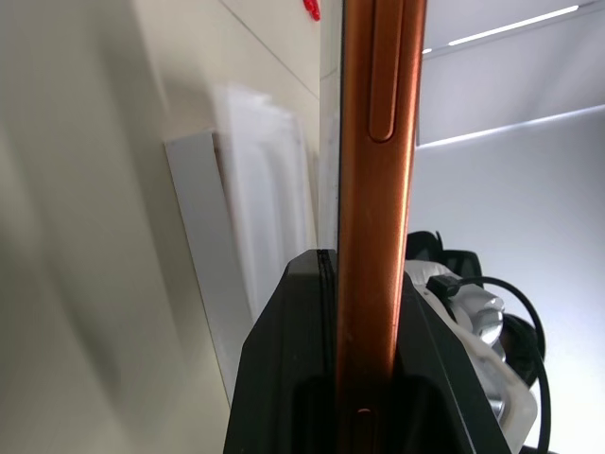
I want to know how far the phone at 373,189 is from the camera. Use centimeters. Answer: 5.6 centimeters.
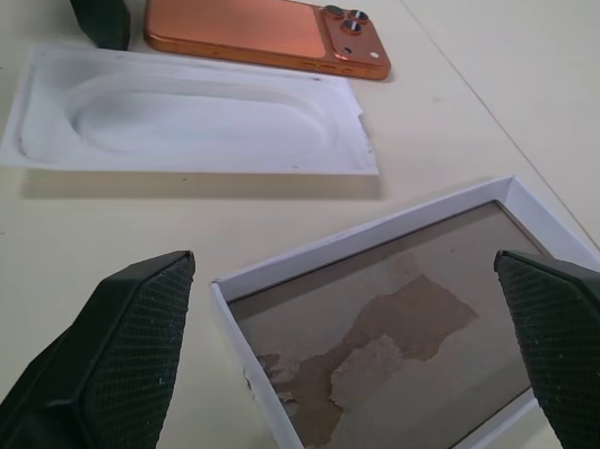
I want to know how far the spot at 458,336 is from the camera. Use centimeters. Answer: 19.7 centimeters.
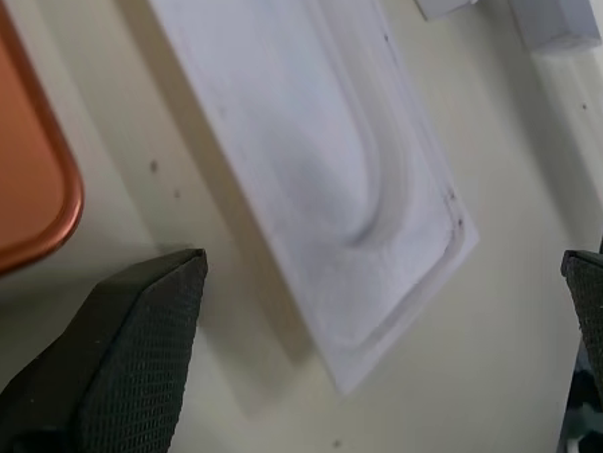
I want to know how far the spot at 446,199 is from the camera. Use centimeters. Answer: 18.8 centimeters.
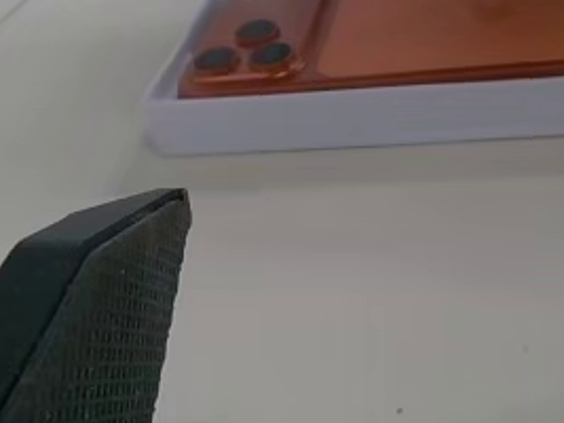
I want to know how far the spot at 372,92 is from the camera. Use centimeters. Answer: 24.7 centimeters.
